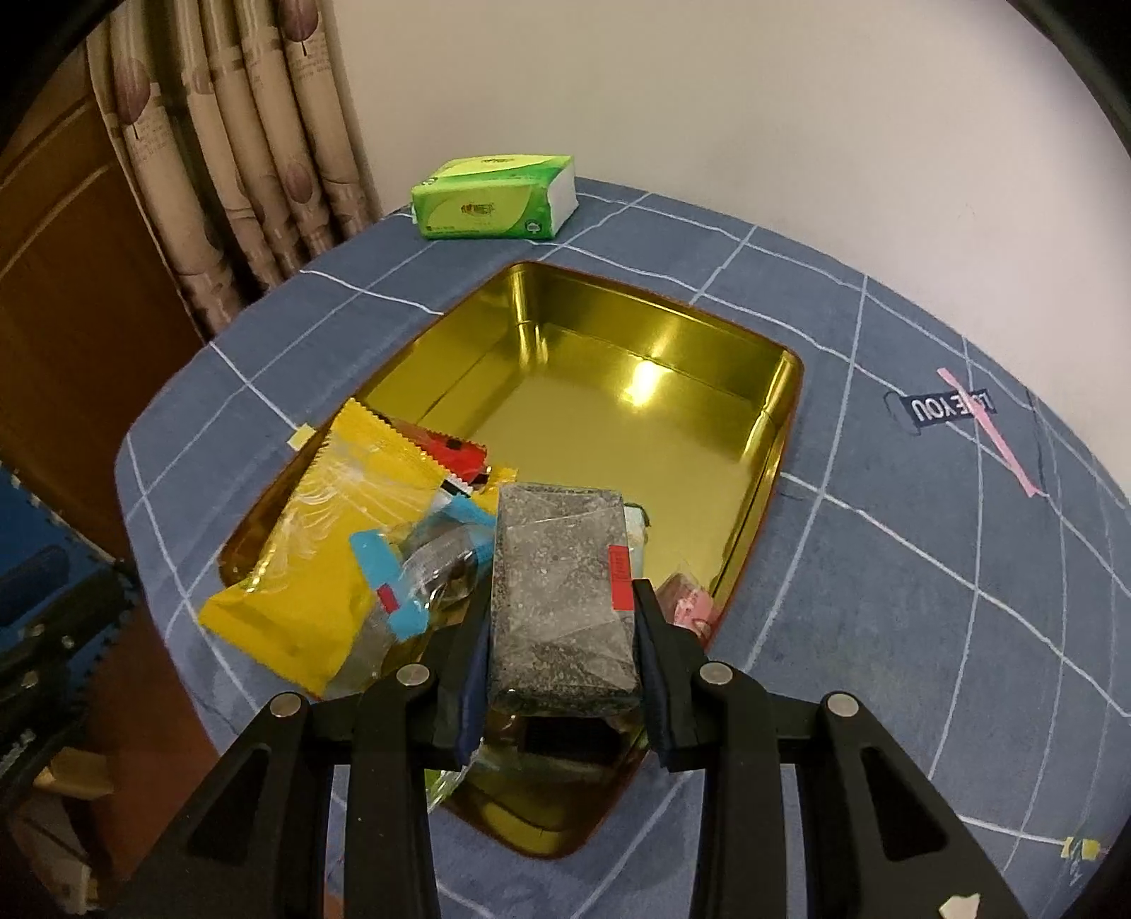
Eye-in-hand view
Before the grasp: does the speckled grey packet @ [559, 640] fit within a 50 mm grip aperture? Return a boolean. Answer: True
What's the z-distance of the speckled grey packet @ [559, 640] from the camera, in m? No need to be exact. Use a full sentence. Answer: From where the picture was taken, the speckled grey packet @ [559, 640] is about 0.09 m away.
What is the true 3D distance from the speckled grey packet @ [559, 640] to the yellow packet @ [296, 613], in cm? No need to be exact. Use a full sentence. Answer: The direct distance between the speckled grey packet @ [559, 640] and the yellow packet @ [296, 613] works out to 9 cm.
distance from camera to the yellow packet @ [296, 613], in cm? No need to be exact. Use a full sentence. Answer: The yellow packet @ [296, 613] has a depth from the camera of 11 cm.
